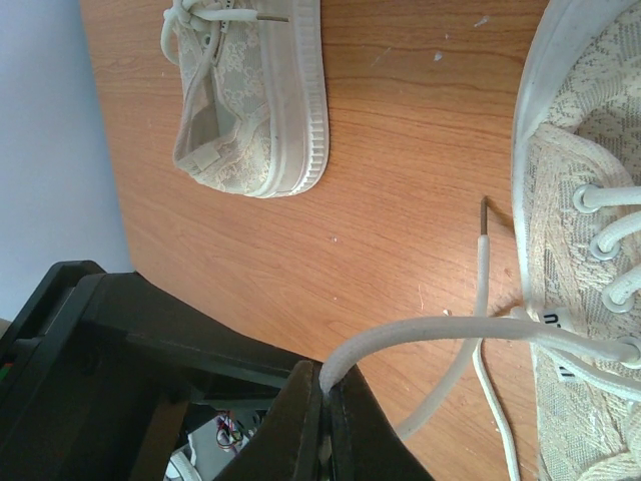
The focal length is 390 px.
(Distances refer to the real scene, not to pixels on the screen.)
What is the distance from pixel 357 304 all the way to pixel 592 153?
0.192 m

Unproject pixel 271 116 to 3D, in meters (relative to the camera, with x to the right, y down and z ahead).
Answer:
(-0.028, -0.071, 0.226)

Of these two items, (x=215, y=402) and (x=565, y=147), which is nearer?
(x=565, y=147)

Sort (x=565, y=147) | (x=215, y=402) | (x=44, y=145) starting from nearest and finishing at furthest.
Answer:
(x=565, y=147), (x=215, y=402), (x=44, y=145)

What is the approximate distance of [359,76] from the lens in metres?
0.228

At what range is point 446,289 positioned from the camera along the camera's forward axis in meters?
0.228

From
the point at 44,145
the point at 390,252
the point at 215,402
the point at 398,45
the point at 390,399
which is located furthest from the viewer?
the point at 44,145

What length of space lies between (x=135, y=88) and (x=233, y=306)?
27.6 cm

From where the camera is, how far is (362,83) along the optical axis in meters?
0.228

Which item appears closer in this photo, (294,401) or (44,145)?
(294,401)

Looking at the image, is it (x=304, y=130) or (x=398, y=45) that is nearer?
(x=398, y=45)

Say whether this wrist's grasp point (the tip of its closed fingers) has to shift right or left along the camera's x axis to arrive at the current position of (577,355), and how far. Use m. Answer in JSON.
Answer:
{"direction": "right", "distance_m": 0.082}

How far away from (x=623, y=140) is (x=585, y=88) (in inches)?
0.82

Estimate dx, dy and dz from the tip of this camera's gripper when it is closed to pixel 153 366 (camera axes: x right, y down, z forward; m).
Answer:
(-0.058, 0.009, 0.038)

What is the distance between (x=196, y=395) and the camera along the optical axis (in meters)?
0.149

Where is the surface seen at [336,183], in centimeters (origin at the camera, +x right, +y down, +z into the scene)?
(1.0, -3.8, 26.7)

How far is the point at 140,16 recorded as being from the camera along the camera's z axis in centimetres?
39.3

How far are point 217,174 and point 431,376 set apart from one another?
0.622 ft

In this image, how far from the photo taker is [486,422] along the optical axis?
0.236m

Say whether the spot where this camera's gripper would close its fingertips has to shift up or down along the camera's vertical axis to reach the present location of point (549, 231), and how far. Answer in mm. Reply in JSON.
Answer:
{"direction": "up", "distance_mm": 37}

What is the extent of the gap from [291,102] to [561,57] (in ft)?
0.485

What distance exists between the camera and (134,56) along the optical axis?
429 mm

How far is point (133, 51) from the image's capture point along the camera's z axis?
16.79 inches

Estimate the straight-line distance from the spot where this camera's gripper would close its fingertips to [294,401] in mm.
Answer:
28

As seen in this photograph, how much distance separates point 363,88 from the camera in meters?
0.228

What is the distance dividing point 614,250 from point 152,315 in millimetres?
140

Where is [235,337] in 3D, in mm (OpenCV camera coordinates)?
(-25, 28, 115)
